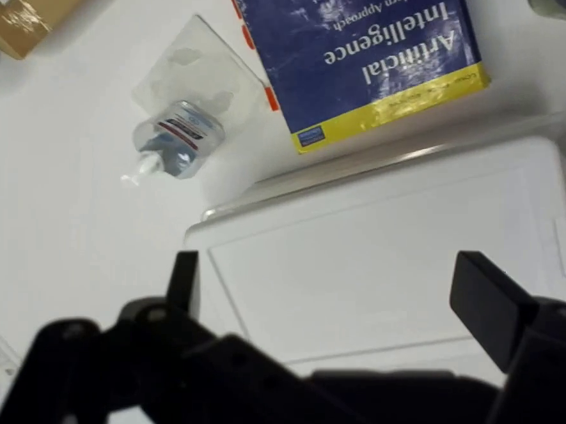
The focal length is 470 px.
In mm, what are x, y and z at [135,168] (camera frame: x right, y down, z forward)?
(-187, -56, 579)

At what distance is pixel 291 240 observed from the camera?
0.438 meters

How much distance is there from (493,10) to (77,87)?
0.448 metres

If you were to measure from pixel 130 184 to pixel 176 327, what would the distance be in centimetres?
51.5

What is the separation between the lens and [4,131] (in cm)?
58.5

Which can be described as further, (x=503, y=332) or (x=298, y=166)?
(x=298, y=166)

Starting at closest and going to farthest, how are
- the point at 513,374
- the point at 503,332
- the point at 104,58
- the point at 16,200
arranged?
the point at 513,374 → the point at 503,332 → the point at 104,58 → the point at 16,200

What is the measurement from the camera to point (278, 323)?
48.0cm

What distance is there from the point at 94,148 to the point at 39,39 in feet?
0.491

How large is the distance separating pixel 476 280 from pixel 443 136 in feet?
1.039

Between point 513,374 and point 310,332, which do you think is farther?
point 310,332

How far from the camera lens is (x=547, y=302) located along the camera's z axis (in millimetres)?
128

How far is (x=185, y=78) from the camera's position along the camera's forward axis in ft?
1.701

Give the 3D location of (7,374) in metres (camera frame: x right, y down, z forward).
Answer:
(-0.491, 0.291, 0.793)

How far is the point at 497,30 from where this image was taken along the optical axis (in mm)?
458

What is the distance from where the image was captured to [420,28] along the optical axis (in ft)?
1.396

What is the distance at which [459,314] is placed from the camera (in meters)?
0.162

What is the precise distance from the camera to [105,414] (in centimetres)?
11.0

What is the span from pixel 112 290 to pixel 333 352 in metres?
0.357

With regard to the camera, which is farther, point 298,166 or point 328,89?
point 298,166

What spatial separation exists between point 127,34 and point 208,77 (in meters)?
0.102

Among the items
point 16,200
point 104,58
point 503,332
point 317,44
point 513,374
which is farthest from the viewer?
point 16,200

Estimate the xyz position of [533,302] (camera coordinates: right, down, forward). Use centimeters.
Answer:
(6.6, 2.4, 13.2)
